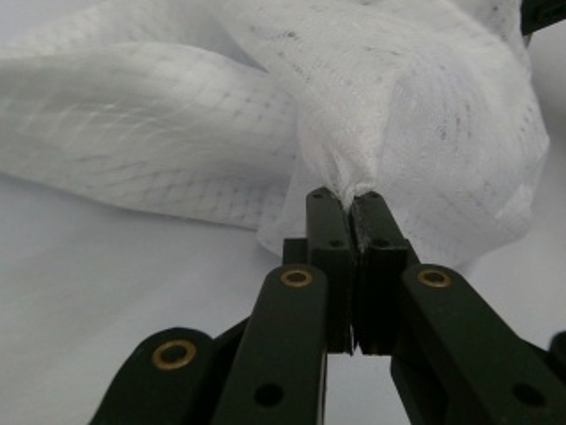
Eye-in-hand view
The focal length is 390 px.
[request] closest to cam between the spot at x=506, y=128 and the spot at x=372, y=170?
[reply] spot at x=372, y=170
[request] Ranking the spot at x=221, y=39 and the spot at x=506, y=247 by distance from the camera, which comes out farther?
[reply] spot at x=506, y=247
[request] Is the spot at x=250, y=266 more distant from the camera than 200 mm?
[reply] nope
